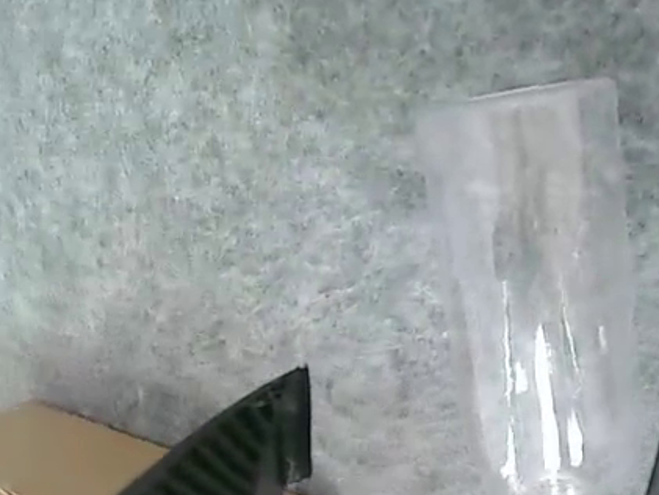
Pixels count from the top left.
Which is nearer in depth, the bottle located at (536,346) or the spot at pixel (177,397)?
a: the bottle located at (536,346)
b: the spot at pixel (177,397)
a: the bottle located at (536,346)
What's nearer the camera in this picture, the spot at pixel (105,387) or the spot at pixel (401,171)?
a: the spot at pixel (105,387)
b: the spot at pixel (401,171)
b: the spot at pixel (401,171)
For this image, determine the depth of the spot at pixel (432,372).
a: 20 centimetres
b: 63 centimetres
c: 43 centimetres
d: 30 centimetres
a: 20 centimetres
How far into the scene is the spot at pixel (38,130), counting from the camera?
a: 54 centimetres
b: 38 centimetres
c: 26 centimetres
c: 26 centimetres
How far does the camera sit from the spot at pixel (637,265)?
a: 32 centimetres
b: 17 centimetres
c: 9 centimetres
b: 17 centimetres
From where this photo was taken, how far away is the spot at pixel (490,287)?
a: 19 centimetres
b: 38 centimetres
a: 19 centimetres
